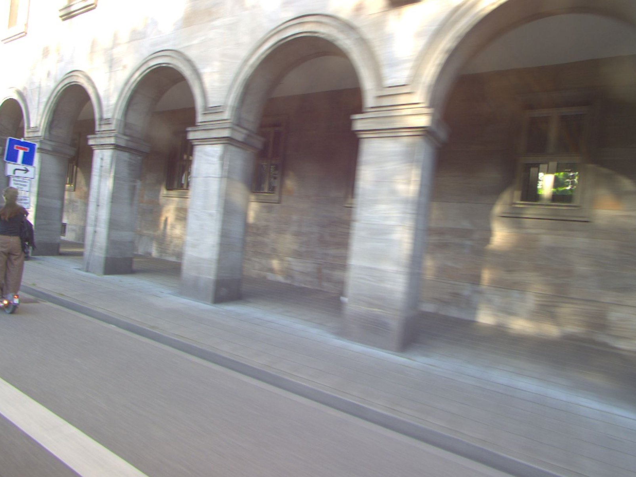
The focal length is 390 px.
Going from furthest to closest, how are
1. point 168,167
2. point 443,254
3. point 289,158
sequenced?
1. point 168,167
2. point 289,158
3. point 443,254

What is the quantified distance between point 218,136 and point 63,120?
693cm

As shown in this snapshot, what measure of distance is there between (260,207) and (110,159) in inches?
152

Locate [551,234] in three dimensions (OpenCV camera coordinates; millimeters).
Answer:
(4453, -76, 7338)

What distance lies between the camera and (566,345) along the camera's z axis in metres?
6.63

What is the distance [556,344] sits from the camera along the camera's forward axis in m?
6.67

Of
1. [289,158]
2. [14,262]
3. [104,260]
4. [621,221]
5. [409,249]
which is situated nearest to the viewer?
[409,249]

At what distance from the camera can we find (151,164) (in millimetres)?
14180

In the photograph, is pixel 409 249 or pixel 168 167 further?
pixel 168 167

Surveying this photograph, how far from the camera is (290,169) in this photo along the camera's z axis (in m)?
10.8

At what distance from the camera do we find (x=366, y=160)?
18.8ft

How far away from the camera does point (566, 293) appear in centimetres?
714

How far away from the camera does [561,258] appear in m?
7.22

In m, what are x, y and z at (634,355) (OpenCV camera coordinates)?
(5.39, 1.91, 6.45)

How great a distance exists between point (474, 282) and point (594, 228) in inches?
91.2

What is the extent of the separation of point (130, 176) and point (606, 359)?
1021 cm

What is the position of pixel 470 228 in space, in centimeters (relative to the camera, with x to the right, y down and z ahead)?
(320, -21, 813)

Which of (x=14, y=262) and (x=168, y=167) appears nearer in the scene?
(x=14, y=262)

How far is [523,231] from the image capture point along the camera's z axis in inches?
299

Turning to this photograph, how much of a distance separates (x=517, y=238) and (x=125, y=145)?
28.9 ft

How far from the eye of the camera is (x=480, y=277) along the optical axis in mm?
7977

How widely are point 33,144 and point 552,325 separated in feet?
42.3
